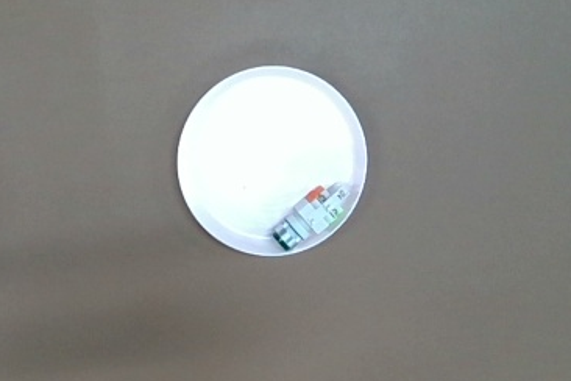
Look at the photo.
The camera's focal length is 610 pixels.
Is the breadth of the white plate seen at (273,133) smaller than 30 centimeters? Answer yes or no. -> yes
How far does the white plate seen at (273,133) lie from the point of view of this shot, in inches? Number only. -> 23.5
